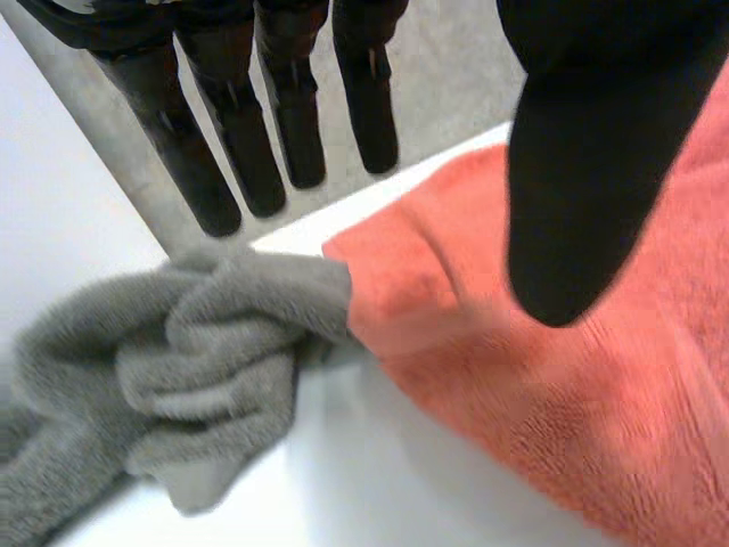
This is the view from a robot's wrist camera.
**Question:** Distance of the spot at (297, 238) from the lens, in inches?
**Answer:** ~22.3 inches.

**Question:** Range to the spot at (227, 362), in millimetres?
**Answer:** ~223 millimetres.

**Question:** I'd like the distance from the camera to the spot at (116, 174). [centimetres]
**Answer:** ~61.1 centimetres.

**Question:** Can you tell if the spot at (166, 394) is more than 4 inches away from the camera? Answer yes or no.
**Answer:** Yes.

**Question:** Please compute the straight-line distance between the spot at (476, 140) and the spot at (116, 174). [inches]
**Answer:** ~19.4 inches.

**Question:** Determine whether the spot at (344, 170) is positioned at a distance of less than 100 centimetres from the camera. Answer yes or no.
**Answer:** Yes.

